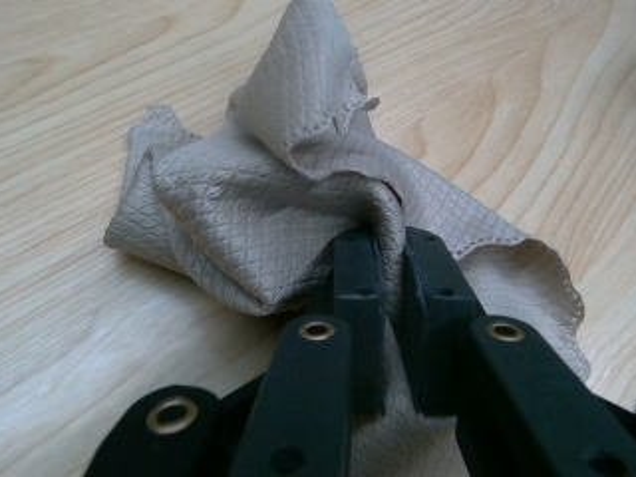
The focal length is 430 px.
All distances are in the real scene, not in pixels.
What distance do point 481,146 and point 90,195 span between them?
14.1 centimetres

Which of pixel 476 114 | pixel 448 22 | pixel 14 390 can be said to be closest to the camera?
pixel 14 390

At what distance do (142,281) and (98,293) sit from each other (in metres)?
0.011

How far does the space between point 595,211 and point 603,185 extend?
1.6 centimetres

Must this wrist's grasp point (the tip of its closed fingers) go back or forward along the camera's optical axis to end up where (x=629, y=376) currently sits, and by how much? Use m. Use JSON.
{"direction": "forward", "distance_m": 0.020}

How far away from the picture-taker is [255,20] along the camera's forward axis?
182 millimetres

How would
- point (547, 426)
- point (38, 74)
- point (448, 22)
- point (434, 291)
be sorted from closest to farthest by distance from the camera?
point (547, 426)
point (434, 291)
point (38, 74)
point (448, 22)

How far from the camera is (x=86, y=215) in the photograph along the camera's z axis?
12.8 centimetres

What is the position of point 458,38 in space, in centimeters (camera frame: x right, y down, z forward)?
(6.7, -9.6, 20.2)

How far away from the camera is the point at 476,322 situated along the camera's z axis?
7.1cm

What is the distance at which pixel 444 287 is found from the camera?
7.8 centimetres

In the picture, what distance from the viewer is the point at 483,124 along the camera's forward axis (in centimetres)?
17.7

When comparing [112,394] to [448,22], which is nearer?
[112,394]

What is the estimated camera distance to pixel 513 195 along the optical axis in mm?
160

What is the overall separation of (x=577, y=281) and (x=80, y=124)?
17.6 cm

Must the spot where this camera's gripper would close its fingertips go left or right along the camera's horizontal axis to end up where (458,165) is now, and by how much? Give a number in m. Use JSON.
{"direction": "right", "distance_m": 0.037}

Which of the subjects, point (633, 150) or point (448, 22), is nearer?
point (633, 150)

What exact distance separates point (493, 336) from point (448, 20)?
19.0cm

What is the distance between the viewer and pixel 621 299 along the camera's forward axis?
146 mm

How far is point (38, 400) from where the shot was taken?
104 millimetres

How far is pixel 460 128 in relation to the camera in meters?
0.173

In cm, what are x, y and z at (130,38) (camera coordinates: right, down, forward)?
(-7.0, -7.5, 16.4)

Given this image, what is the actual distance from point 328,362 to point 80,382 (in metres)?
0.076

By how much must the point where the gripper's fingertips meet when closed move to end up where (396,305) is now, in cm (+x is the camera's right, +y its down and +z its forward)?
(0.0, 0.8, -2.0)

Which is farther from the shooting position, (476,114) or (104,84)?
(476,114)

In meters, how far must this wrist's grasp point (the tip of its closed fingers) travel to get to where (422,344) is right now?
0.037

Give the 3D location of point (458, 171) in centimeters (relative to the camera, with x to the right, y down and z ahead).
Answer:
(5.3, -2.5, 16.1)
